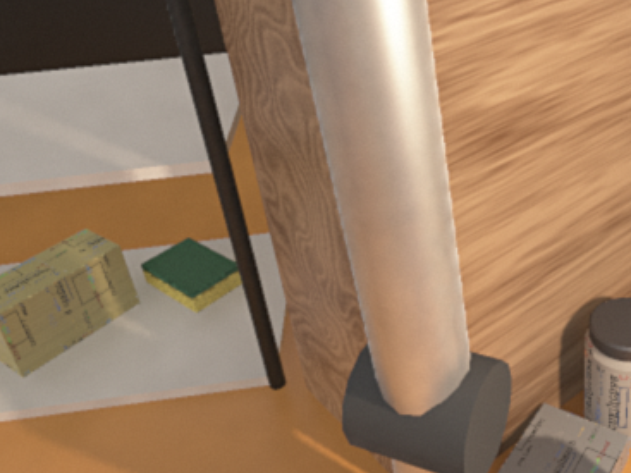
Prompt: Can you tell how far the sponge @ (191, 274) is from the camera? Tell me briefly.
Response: The sponge @ (191, 274) sits about 861 mm away.

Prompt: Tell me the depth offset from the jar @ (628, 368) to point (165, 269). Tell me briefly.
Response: 327 mm, approximately.

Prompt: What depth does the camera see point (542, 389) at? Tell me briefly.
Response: Its depth is about 624 mm.

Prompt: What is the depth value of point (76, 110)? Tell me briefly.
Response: The depth is 746 mm.

